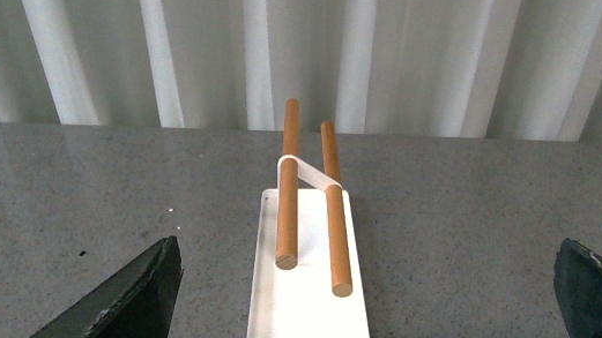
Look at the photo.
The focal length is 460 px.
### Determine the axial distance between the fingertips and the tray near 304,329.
20.2 cm

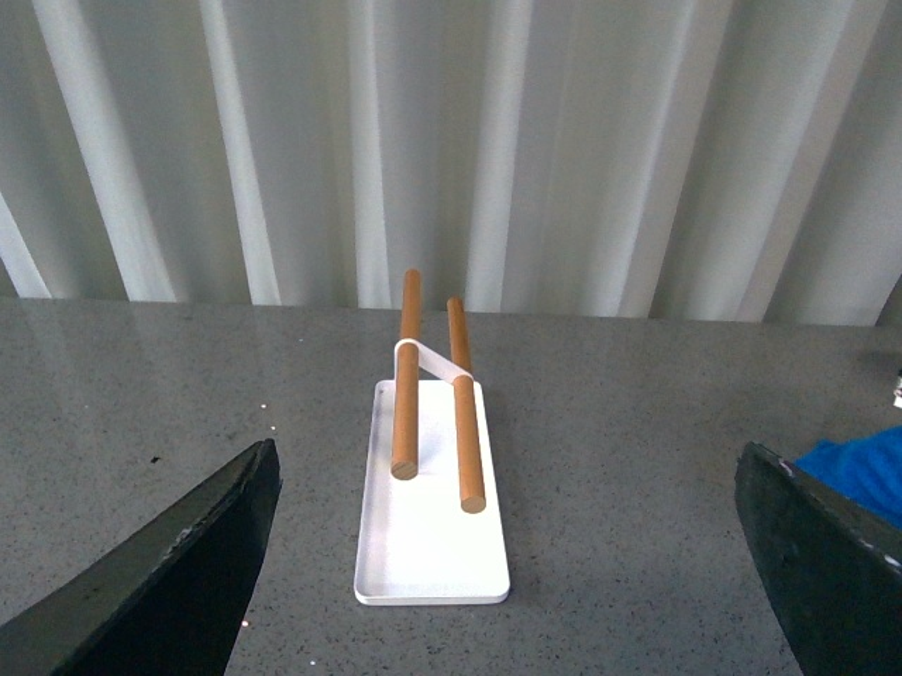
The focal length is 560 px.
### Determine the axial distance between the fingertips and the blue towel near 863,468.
19.5 cm

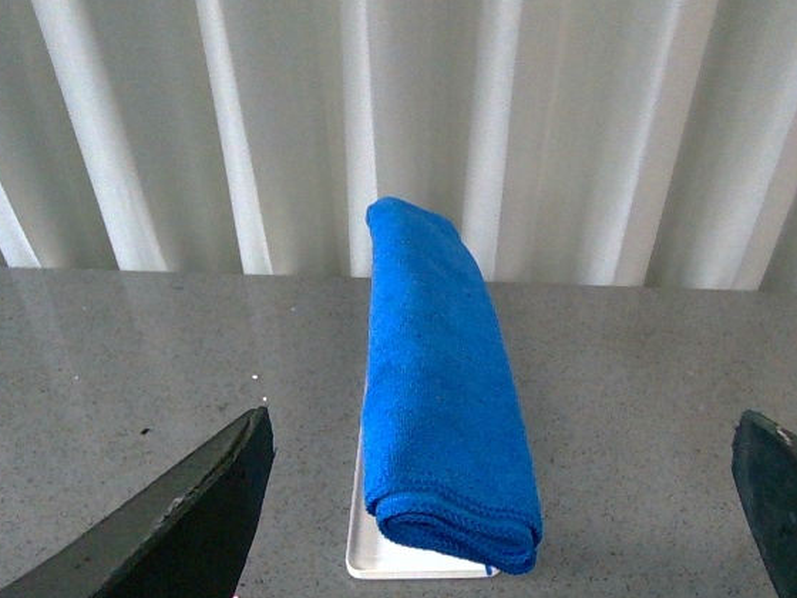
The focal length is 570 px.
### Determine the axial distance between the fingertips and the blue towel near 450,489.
12.3 cm

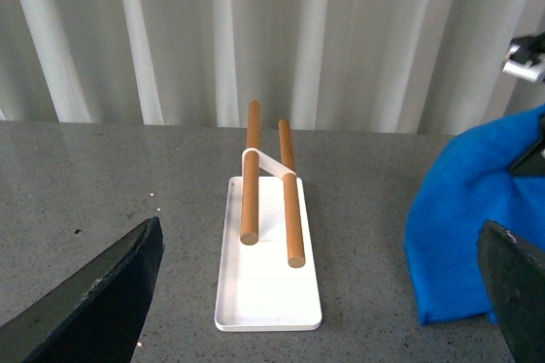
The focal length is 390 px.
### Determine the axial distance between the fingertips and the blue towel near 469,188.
21.5 cm

